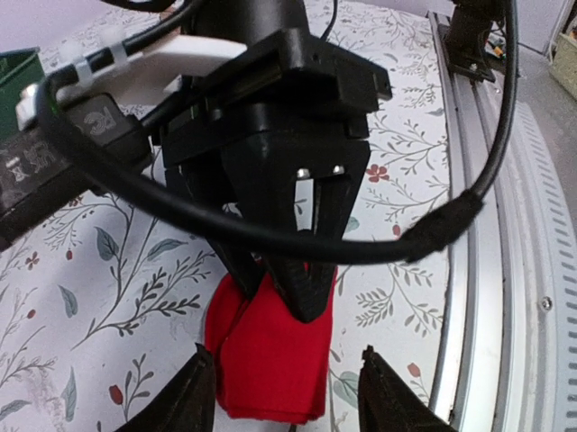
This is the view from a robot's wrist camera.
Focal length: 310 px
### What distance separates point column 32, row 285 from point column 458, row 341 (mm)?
269 millimetres

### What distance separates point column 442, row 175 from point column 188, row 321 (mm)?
204 millimetres

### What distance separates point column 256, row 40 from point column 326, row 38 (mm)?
319 millimetres

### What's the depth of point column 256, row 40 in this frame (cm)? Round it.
10 centimetres

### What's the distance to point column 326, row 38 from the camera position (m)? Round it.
0.36 metres

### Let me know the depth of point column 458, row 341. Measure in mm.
142 millimetres

